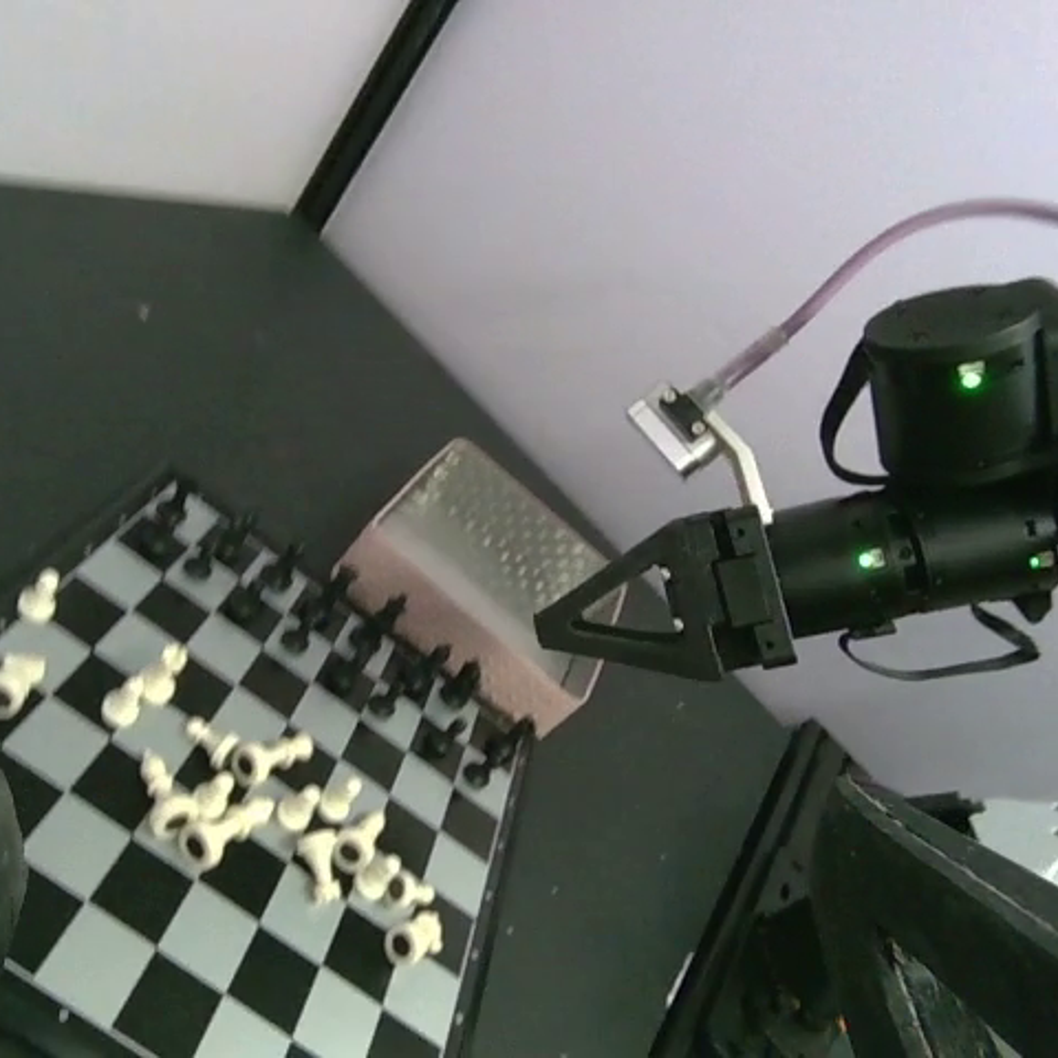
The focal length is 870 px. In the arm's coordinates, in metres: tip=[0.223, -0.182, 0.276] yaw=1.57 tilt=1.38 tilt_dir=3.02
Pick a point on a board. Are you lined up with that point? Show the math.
Board: pixel (142, 957)
Where the gripper would land if lowered straight down: below the image
Error right in the image ≈ 0.036 m
Error up in the image ≈ 0.097 m
Image right, in the arm's axes = (cos(yaw), sin(yaw)) = (cos(1.57), sin(1.57)) = (0.001, 1.000)
Image up, in the arm's axes = (-sin(yaw), cos(yaw)) = (-1.000, 0.001)
Move = error right * image right + error up * image up = 0.036 * (0.001, 1.000) + 0.097 * (-1.000, 0.001) = (-0.097, 0.036) m
Goal = tip + move = (0.223, -0.182) + (-0.097, 0.036) = (0.126, -0.146) m
Distance to move = sqrt((-0.097)^2 + 0.036^2) = 0.103 m
Lined up (within 0.02 m)? 0.103 >= 0.02, so no
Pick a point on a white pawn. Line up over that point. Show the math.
White pawn: pixel (40, 596)
Where the gripper would land if lowered straight down: below the image
Error right in the image ≈ -0.053 m
Error up in the image ≈ 0.233 m
Image right, in the arm's axes = (cos(yaw), sin(yaw)) = (cos(1.57), sin(1.57)) = (0.001, 1.000)
Image up, in the arm's axes = (-sin(yaw), cos(yaw)) = (-1.000, 0.001)
Move = error right * image right + error up * image up = -0.053 * (0.001, 1.000) + 0.233 * (-1.000, 0.001) = (-0.233, -0.053) m
Goal = tip + move = (0.223, -0.182) + (-0.233, -0.053) = (-0.010, -0.235) m
Distance to move = sqrt((-0.233)^2 + (-0.053)^2) = 0.239 m
Lined up to begin with (within 0.02 m)? 0.239 >= 0.02, so no
